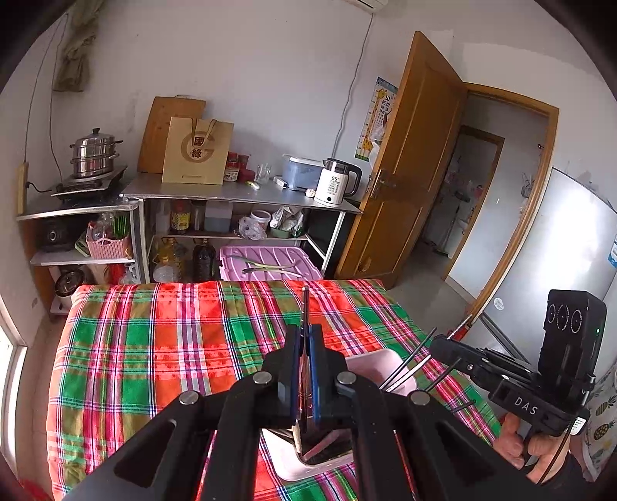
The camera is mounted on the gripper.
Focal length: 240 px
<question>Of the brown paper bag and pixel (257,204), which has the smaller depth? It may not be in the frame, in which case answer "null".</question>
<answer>brown paper bag</answer>
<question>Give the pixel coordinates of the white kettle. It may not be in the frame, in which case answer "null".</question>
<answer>(337,187)</answer>
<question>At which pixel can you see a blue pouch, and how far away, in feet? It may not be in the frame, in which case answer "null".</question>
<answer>null</answer>
